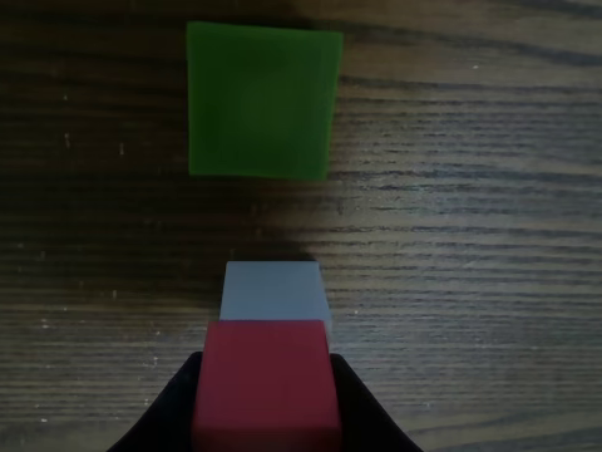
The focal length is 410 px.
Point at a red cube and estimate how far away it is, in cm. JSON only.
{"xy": [262, 376], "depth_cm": 7.7}
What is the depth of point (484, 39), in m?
0.09
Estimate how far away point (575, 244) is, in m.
0.12
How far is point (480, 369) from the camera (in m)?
0.14
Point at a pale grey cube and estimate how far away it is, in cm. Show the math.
Position in the image: (275, 291)
Edge pixels: (224, 288), (325, 294)
Apparent size = √((325 - 224)² + (294 - 288)²) = 101 px
Real size ≈ 2.6 cm
Depth = focal length × real size / apparent size = 410 × 2.6 / 101 = 10.6 cm
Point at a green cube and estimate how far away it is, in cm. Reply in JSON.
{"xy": [262, 97], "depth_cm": 6.9}
